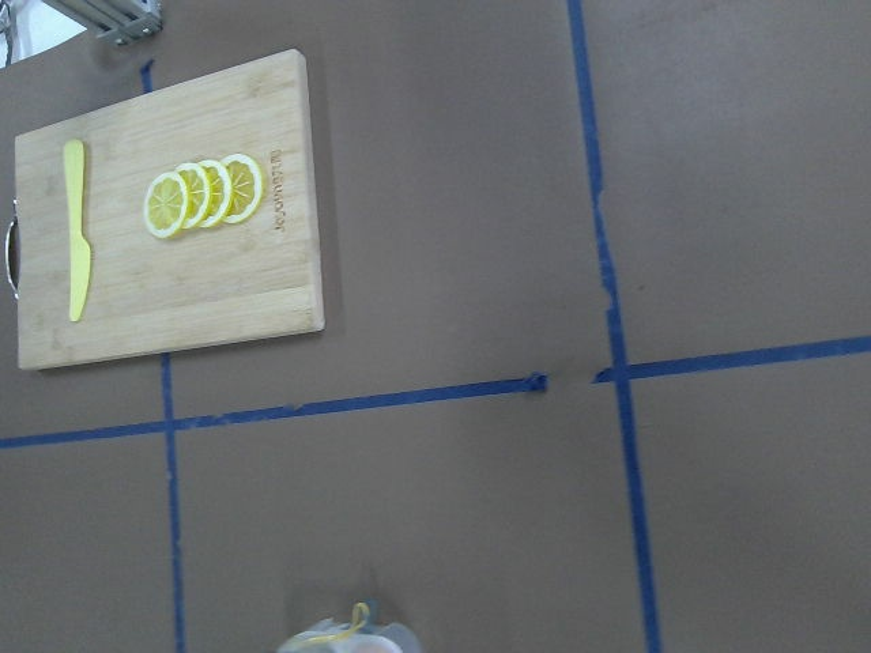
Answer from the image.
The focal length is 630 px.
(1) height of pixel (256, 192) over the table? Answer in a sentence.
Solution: Pixel (256, 192) is 0.7 inches above the table.
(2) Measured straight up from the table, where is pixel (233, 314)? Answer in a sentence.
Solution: Pixel (233, 314) is 0.6 inches above the table.
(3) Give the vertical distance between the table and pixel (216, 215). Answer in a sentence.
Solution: Measured up from the table, pixel (216, 215) is at 0.7 inches.
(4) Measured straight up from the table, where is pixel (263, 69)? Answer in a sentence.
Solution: Relative to the table, the height of pixel (263, 69) is 0.6 inches.
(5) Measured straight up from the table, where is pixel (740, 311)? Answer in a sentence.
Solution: Relative to the table, the height of pixel (740, 311) is 0.0 inches.
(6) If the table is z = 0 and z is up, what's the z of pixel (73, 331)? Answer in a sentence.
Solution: Measured up from the table, pixel (73, 331) is at 0.6 inches.
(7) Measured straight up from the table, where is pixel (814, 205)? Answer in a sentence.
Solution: Measured up from the table, pixel (814, 205) is at 0.0 inches.
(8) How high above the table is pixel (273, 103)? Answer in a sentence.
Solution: Relative to the table, the height of pixel (273, 103) is 0.6 inches.
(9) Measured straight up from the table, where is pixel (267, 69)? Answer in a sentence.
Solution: Relative to the table, the height of pixel (267, 69) is 0.6 inches.
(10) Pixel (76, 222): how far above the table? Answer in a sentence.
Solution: Relative to the table, the height of pixel (76, 222) is 0.7 inches.
